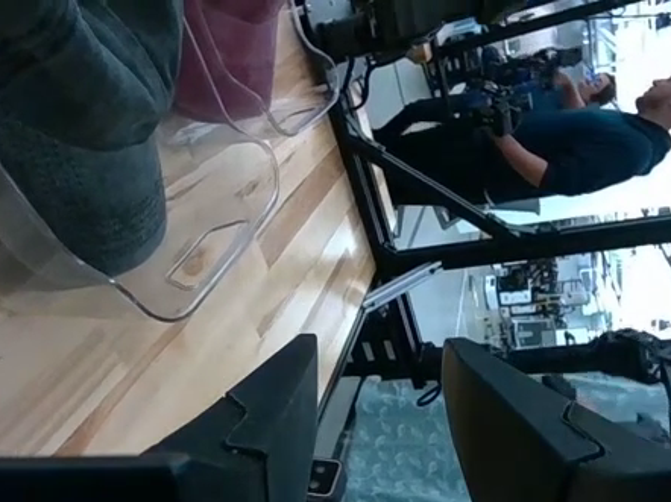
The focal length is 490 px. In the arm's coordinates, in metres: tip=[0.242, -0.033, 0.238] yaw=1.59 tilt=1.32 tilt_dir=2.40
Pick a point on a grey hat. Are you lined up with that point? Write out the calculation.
Grey hat: pixel (52, 69)
Going straight down, the gripper lands: left of the image
Error right in the image ≈ -0.014 m, after correcting for the viewing angle (in raw pixels, the point is right of the landing spot)
Error up in the image ≈ 0.128 m
Image right, in the arm's axes = (cos(yaw), sin(yaw)) = (cos(1.59), sin(1.59)) = (-0.019, 1.000)
Image up, in the arm's axes = (-sin(yaw), cos(yaw)) = (-1.000, -0.019)
Move = error right × image right + error up × image up = -0.014 × (-0.019, 1.000) + 0.128 × (-1.000, -0.019) = (-0.128, -0.016) m
Target = tip + move = (0.242, -0.033) + (-0.128, -0.016) = (0.114, -0.049) m
Distance to move = √((-0.128)² + (-0.016)²) = 0.129 m
Lined up (within 0.02 m)? 0.129 ≥ 0.02, so no
